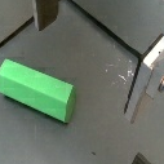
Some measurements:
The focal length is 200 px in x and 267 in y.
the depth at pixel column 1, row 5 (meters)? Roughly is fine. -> 0.33 meters
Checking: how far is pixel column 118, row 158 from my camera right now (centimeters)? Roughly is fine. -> 25 centimeters
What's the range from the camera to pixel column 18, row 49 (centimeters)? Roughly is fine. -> 33 centimeters
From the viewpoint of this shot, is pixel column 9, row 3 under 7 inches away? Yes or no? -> no
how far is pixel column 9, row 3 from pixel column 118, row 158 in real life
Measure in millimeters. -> 251 millimeters
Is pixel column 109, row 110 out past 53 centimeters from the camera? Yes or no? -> no
